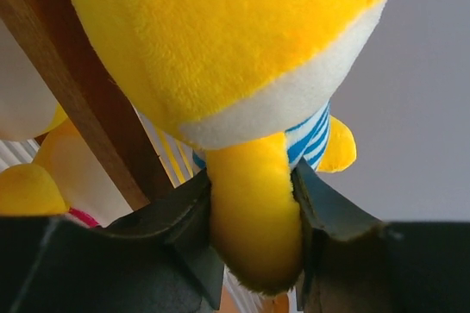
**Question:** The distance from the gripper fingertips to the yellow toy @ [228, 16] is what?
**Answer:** My estimate: 3.2 in.

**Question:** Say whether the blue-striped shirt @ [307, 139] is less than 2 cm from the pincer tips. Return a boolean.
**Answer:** False

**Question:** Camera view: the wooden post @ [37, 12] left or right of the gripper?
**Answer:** Easy: left.

